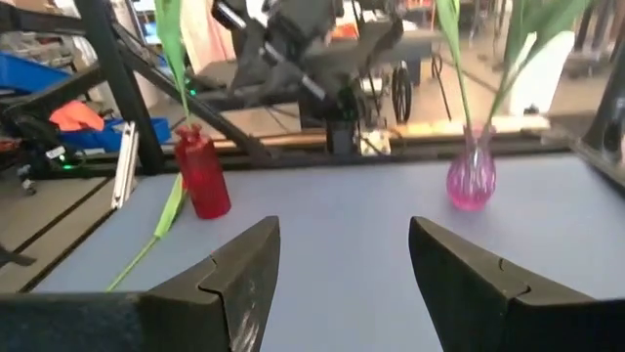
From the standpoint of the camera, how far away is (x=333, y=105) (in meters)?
0.511

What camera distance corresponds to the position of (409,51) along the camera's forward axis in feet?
2.800

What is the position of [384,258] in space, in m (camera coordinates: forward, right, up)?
(0.360, 0.076, -0.092)

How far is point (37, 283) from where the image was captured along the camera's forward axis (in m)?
0.385

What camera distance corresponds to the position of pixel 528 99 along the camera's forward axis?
9.166 feet

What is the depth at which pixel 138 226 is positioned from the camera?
1.535 feet

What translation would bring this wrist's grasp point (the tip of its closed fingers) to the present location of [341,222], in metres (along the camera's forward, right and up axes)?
(0.319, 0.022, -0.042)

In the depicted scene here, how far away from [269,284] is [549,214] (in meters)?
0.431

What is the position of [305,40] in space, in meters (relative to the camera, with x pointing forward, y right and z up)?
(0.393, -0.015, 0.171)

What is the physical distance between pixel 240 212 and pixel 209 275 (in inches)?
16.51

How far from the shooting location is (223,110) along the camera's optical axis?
2.840 ft

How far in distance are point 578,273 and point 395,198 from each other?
0.721 ft

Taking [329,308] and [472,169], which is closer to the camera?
[329,308]

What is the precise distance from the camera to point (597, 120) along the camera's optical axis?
6.913 ft

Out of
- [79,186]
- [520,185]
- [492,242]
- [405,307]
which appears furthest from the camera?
[79,186]

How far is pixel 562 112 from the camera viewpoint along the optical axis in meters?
2.665

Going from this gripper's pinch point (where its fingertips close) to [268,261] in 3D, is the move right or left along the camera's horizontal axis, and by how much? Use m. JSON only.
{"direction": "left", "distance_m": 0.024}

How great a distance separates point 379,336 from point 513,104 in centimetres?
319.2

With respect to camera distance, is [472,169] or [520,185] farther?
[520,185]

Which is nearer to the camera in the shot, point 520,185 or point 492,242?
point 492,242

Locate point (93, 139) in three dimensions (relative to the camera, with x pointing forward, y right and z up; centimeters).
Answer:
(271.5, -195.0, 33.2)

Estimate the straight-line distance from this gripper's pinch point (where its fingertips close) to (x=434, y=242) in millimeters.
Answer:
31

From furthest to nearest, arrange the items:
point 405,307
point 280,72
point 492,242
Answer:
point 280,72 > point 492,242 > point 405,307

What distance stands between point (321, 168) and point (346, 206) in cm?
12.6

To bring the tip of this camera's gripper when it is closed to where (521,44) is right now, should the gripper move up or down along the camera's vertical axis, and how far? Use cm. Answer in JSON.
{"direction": "up", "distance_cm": 14.3}

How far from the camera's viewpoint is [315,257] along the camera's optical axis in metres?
0.374

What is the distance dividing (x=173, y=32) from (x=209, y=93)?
54.4 centimetres
